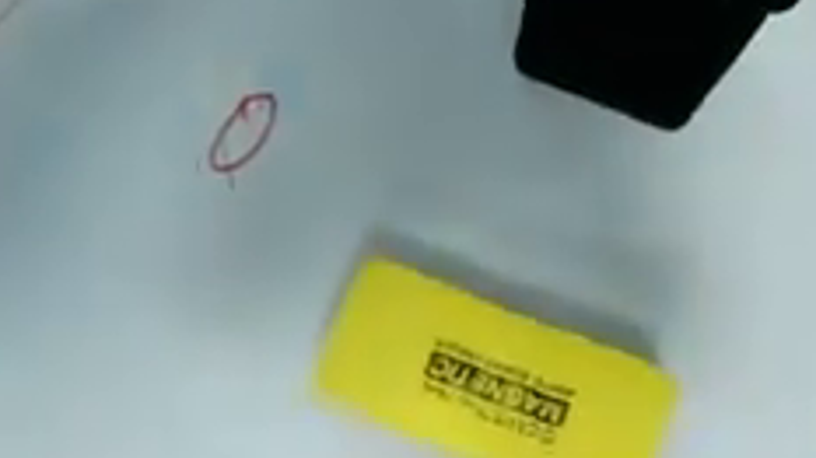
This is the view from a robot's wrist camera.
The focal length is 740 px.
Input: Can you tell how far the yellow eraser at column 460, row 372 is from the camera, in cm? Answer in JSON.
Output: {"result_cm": 22.8}
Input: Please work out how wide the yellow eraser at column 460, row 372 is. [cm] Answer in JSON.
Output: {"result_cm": 4.7}
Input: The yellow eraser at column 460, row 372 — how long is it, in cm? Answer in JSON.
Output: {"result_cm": 11.1}
